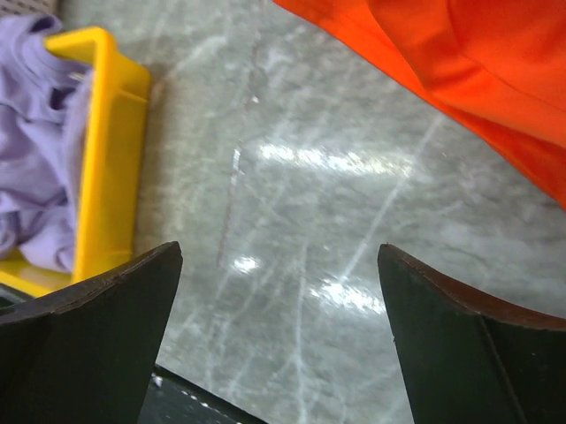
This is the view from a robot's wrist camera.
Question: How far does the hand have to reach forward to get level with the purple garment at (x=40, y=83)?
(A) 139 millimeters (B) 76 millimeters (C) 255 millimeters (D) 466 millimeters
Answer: (C)

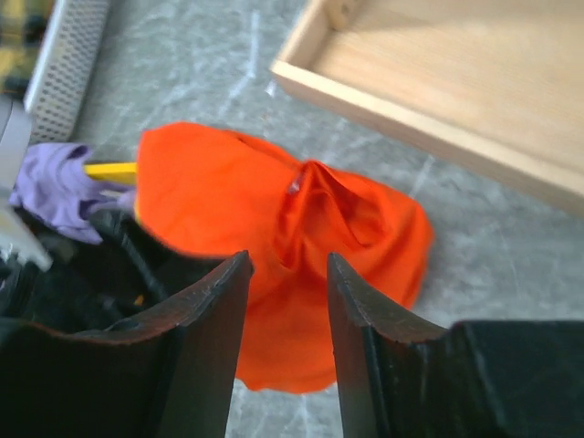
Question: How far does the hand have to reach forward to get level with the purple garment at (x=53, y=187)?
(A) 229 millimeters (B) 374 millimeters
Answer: (A)

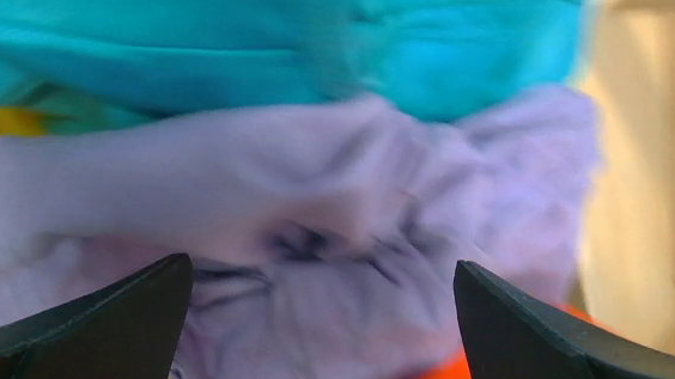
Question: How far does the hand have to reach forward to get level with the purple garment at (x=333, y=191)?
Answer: 8 millimeters

